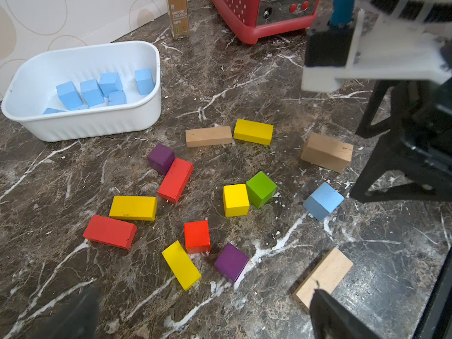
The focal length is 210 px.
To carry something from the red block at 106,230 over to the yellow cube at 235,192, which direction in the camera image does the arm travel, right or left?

Right.

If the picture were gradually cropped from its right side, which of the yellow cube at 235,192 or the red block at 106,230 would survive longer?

The red block.

